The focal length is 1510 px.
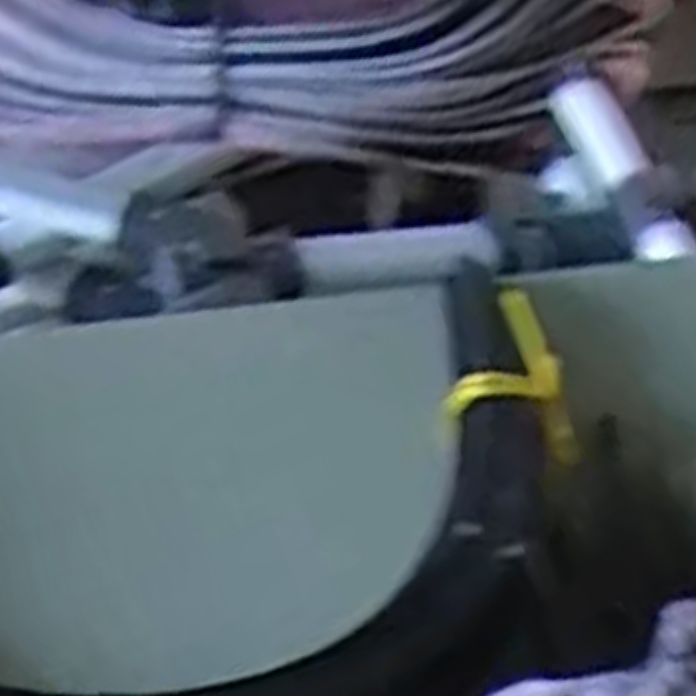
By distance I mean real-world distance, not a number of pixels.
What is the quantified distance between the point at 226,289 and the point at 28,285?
0.165 m

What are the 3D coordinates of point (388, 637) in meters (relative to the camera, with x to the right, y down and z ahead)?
(0.019, 0.138, 0.713)

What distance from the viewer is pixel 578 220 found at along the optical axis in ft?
3.669

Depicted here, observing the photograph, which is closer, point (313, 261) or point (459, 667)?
point (459, 667)

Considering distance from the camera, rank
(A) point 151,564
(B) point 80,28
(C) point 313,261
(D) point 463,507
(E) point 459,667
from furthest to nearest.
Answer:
(B) point 80,28, (C) point 313,261, (A) point 151,564, (D) point 463,507, (E) point 459,667

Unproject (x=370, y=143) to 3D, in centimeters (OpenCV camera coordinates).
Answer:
(1.7, -15.8, 119.0)

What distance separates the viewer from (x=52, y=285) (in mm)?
1092

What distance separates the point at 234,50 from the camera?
112.4cm

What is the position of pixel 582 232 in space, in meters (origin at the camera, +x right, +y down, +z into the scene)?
(0.170, -0.083, 1.118)

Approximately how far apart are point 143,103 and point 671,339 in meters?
0.447

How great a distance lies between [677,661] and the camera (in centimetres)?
64.3

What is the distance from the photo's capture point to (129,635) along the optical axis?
2.856 feet

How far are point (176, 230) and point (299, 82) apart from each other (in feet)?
0.527

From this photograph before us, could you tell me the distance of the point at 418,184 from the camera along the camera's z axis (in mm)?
1253

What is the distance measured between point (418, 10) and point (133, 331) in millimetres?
391

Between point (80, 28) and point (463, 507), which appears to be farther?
point (80, 28)

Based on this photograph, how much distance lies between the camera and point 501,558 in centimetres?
77.1

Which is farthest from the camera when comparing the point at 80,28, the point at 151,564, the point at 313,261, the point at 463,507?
the point at 80,28

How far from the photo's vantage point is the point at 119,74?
1.182 m

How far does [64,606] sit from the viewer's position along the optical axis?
2.849 ft

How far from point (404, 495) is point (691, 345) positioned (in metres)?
0.219

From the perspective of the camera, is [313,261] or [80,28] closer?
[313,261]
